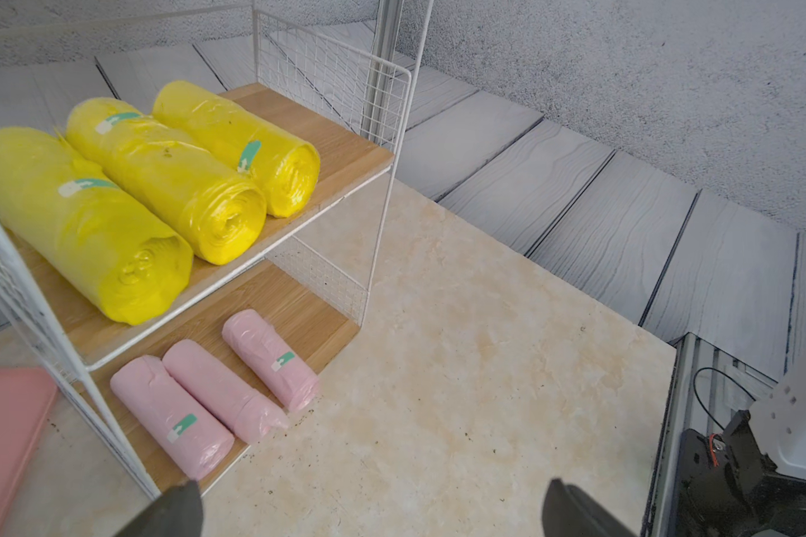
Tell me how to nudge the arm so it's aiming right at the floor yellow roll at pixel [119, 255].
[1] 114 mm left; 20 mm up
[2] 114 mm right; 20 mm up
[1]
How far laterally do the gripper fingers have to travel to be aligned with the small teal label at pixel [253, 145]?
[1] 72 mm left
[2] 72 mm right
[1]
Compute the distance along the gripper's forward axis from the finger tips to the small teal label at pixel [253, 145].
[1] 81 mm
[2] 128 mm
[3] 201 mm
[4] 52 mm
[3]
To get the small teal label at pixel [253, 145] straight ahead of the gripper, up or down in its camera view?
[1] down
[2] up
[2]
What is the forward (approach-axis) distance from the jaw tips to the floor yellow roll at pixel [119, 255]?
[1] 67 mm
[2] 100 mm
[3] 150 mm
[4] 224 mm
[2]
